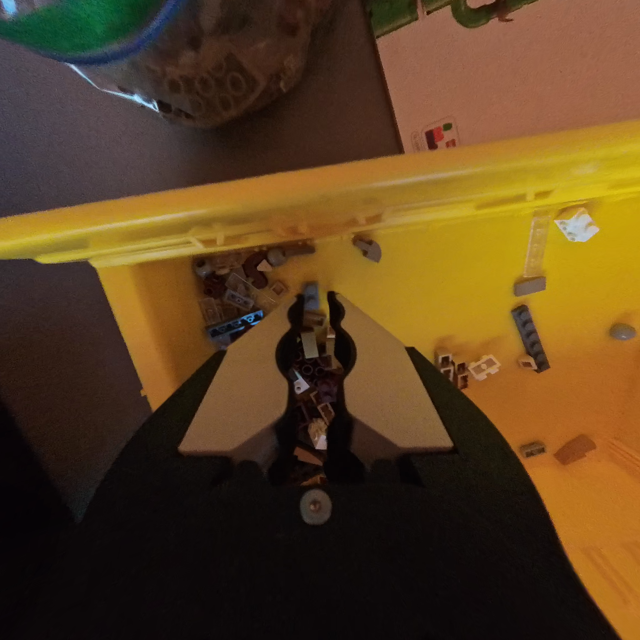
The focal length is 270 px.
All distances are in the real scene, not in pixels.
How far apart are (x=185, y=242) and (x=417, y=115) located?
127 millimetres

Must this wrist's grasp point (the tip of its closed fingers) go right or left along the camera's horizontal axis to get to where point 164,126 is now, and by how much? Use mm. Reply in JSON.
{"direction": "left", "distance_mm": 75}

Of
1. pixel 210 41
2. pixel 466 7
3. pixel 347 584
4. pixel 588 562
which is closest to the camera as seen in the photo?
pixel 347 584

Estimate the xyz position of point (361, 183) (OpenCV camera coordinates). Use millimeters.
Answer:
(8, -25, 49)

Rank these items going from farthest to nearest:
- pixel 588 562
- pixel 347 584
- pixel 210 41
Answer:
1. pixel 588 562
2. pixel 210 41
3. pixel 347 584

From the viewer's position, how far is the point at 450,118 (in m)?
0.131

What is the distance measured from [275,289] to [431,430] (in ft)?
0.367

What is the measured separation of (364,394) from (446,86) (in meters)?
0.149

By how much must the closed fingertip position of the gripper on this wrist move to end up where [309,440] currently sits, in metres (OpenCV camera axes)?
(-0.005, 0.090, 0.018)

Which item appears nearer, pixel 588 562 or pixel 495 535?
pixel 495 535

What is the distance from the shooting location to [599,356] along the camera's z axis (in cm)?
17.1

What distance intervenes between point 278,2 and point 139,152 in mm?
91

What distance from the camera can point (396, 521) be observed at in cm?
4.8

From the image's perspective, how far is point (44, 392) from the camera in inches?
6.96

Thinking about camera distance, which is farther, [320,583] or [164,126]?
[164,126]

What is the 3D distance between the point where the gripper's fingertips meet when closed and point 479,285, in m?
0.095

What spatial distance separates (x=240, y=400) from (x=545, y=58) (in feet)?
0.649

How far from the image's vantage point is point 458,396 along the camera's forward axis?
0.077 metres

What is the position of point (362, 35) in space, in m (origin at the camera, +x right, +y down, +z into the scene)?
(0.019, -0.129, 0.122)

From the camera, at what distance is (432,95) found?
0.421 ft

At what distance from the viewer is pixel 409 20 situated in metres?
0.119

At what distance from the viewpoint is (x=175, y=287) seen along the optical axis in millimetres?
127

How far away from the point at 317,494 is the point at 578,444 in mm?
233

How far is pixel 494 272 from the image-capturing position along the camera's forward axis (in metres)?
0.154

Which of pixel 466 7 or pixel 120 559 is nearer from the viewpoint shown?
pixel 120 559

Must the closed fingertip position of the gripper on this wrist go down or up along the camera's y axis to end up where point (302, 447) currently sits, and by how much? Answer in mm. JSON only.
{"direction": "down", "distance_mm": 94}

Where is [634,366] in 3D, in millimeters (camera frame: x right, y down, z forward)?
(203, 30, 173)
